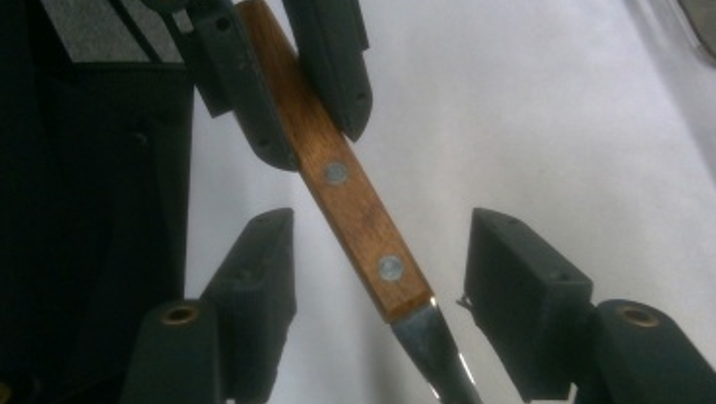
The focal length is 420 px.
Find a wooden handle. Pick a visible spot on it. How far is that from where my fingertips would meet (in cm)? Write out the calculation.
Where the fingertips would meet: at (376, 236), depth ≈ 11.2 cm
Wooden handle: at (330, 168), depth ≈ 10.4 cm
Forward = object depth − fingertip depth = 10.4 − 11.2 = -0.8 cm
Right of the fingertips ≈ -1.2 cm
Down from the fingertips ≈ -1.7 cm
Total distance = √(forward² + right² + down²) = √((-0.8)² + (-1.2)² + (-1.7)²) = 2.2 cm
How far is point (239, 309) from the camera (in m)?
0.07
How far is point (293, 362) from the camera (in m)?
0.14
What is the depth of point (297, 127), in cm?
10.7
